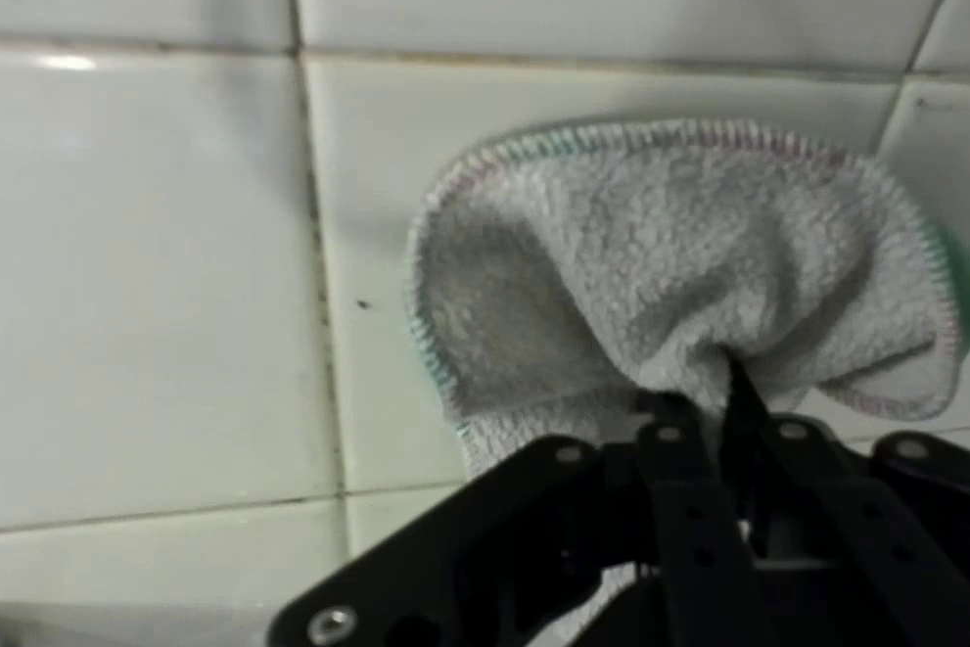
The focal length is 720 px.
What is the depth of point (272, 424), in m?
0.157
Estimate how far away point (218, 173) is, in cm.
11.9
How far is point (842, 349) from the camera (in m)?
0.159
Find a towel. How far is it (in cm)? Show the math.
Pixel: (699, 213)
Endpoints: (683, 119), (720, 417)
Size in the image = sqrt((720 - 683)^2 + (417 - 119)^2) = 300 px
Physical size ≈ 5.9 cm
Distance from the camera = focal length * physical size / size in the image = 720 * 5.9 / 300 = 14.2 cm
